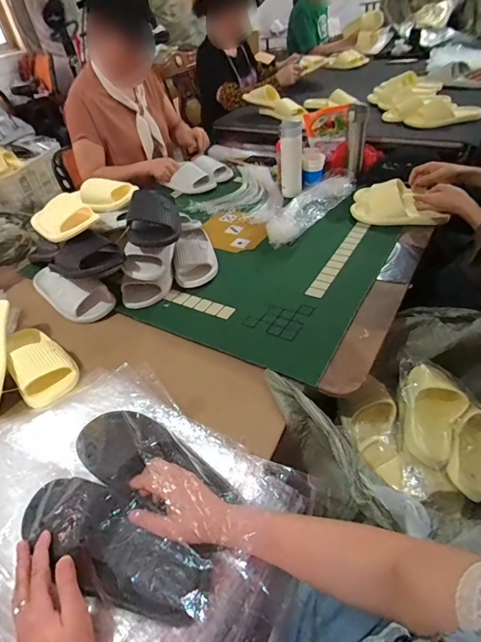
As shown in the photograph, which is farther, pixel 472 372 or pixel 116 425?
pixel 472 372

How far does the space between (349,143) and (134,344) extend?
3.239ft

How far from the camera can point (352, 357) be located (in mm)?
674

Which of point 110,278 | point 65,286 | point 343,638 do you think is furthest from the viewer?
point 110,278

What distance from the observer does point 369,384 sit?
77.7 cm

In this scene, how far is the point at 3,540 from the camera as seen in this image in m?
0.498

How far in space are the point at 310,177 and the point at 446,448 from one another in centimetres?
91.0

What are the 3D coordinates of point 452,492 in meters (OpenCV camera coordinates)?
(0.357, 0.288, 0.633)

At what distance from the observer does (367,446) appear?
2.244ft

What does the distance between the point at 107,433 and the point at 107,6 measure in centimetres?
134.8

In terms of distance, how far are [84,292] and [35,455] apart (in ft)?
1.282

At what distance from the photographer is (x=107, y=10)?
119.8 centimetres

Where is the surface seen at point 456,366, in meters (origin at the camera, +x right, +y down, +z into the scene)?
(0.456, 0.096, 0.793)

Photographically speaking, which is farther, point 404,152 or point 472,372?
point 404,152

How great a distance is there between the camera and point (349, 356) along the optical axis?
0.675 m

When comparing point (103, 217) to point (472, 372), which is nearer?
point (472, 372)

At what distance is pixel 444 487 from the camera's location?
0.638 m

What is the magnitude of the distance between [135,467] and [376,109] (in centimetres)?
157.6

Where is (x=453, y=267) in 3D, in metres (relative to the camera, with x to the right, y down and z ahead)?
(0.606, -0.153, 1.066)

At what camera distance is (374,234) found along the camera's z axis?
1.014m

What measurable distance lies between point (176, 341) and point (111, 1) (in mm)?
1162

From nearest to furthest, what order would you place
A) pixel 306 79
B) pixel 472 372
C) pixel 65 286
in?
pixel 472 372
pixel 65 286
pixel 306 79

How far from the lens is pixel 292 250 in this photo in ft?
3.286
